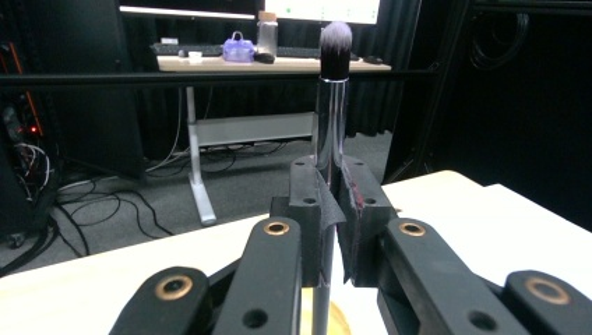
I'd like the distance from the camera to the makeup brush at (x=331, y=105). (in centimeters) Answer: 9.0
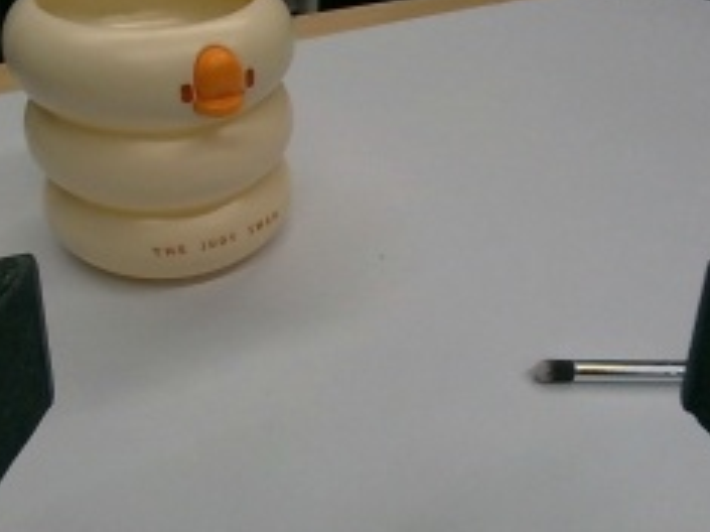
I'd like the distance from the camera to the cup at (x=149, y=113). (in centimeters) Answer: 20.2
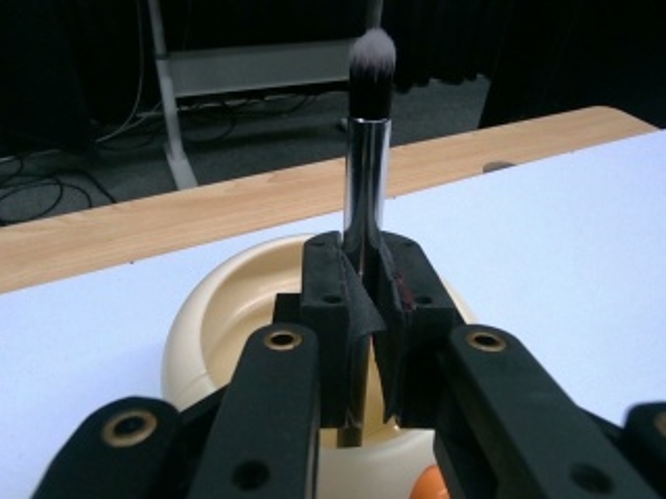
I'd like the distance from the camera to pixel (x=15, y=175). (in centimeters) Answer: 151.5
